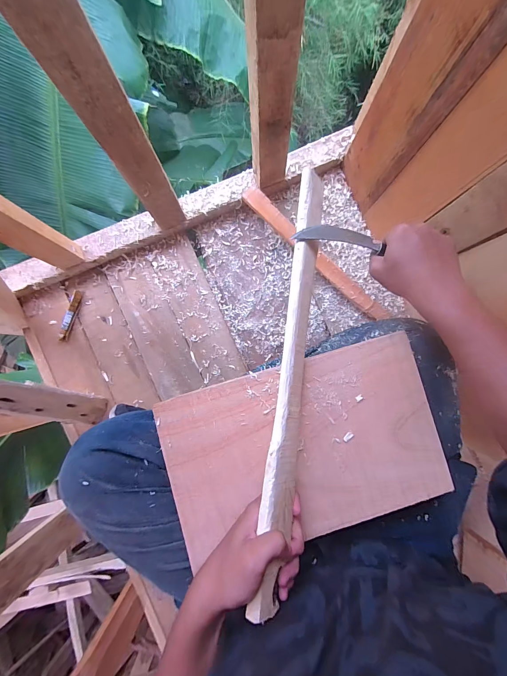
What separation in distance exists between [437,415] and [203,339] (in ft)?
1.339

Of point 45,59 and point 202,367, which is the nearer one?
point 45,59

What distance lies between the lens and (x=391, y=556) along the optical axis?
360 millimetres

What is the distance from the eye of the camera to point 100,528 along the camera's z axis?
1.135 ft

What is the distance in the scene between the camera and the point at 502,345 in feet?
0.940

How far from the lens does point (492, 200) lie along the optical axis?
12.84 inches

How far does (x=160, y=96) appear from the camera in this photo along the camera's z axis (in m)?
1.601

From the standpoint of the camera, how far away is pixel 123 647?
19.65 inches

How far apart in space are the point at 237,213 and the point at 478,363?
1.571 feet

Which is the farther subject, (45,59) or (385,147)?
(385,147)

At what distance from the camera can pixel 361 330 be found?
1.483 ft

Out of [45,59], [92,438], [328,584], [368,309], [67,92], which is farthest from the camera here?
[368,309]

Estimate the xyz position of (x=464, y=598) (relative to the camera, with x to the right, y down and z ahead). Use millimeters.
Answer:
(179, 221, 250)

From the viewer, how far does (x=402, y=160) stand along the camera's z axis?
16.46 inches

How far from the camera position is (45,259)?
1.651ft

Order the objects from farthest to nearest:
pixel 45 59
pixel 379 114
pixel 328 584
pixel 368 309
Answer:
pixel 368 309 → pixel 379 114 → pixel 328 584 → pixel 45 59

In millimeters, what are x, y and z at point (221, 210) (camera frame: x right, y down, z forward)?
(-62, -245, 565)

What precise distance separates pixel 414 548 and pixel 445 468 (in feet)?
0.355

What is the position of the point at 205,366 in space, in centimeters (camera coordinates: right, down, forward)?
(-9.6, 5.7, 58.9)

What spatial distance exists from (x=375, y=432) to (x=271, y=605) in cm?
21.0

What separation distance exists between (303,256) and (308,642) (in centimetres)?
37.3

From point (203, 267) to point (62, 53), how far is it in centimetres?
36.3
